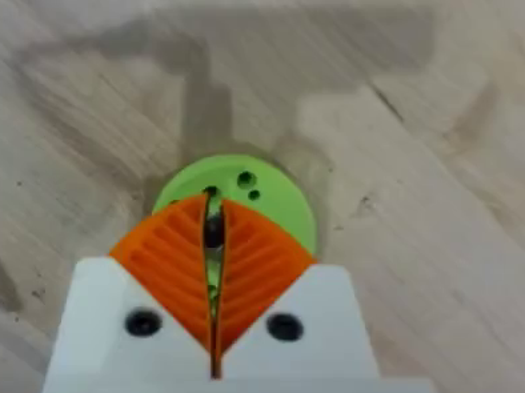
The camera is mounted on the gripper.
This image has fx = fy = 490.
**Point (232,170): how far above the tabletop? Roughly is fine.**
Its height is 2 cm.

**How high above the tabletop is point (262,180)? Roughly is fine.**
Its height is 2 cm.

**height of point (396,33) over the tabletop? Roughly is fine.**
It's 0 cm up.

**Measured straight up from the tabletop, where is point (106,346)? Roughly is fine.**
Its height is 16 cm.

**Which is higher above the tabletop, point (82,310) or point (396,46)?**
Point (82,310) is higher.

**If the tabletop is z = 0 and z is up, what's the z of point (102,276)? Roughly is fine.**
Its height is 14 cm.

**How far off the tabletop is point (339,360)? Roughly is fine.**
It's 17 cm up.

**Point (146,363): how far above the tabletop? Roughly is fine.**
It's 17 cm up.

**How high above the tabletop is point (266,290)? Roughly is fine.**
Its height is 14 cm.

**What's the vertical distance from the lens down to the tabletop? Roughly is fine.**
The camera is at 26 cm.

